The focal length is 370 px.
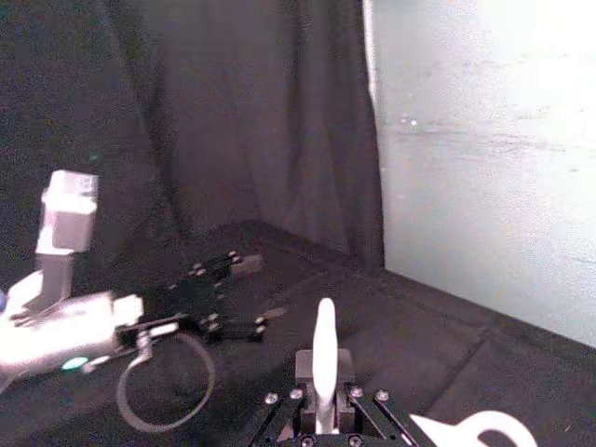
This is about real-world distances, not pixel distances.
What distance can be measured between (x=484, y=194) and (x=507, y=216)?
6.1cm

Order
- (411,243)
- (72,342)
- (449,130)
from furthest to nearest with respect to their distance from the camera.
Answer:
(411,243) → (449,130) → (72,342)

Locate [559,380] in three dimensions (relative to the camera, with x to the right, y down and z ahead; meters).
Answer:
(0.256, 0.153, 0.355)

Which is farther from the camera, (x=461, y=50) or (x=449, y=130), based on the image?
(x=449, y=130)

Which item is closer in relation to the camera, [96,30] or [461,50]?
[96,30]

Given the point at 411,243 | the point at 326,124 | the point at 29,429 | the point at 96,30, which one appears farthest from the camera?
the point at 411,243

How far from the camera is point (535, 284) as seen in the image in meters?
0.717

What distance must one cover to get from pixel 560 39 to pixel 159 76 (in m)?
0.684

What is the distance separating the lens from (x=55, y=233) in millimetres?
241

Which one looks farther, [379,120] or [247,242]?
[379,120]

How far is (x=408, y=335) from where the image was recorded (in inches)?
17.49

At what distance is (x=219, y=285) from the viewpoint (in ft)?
1.230

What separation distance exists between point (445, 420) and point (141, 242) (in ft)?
2.166

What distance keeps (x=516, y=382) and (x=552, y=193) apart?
421 mm

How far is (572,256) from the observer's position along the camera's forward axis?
2.128 ft

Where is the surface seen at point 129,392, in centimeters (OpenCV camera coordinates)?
(-19.0, 19.1, 41.3)

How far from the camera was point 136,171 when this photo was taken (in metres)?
0.729

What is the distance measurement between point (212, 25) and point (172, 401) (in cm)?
66.2

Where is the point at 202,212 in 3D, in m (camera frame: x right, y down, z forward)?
(-0.215, -0.026, 0.832)

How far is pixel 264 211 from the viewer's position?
90.0 cm

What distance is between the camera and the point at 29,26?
1.928 feet

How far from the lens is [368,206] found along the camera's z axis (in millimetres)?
910

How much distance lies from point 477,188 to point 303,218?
0.402 metres
